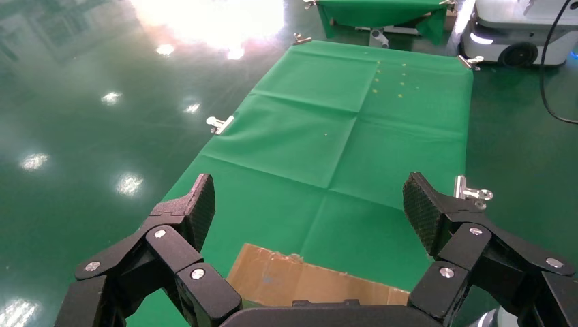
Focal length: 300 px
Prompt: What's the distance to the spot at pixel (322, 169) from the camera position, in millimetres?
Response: About 669 millimetres from the camera.

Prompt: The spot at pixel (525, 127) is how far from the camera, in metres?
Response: Close to 0.863 metres.

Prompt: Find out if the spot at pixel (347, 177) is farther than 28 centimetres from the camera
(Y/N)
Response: Y

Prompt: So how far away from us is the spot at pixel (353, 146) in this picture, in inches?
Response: Depth: 28.0 inches.

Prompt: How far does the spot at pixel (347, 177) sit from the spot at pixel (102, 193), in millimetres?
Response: roughly 580 millimetres

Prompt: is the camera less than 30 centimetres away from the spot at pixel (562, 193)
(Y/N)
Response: N

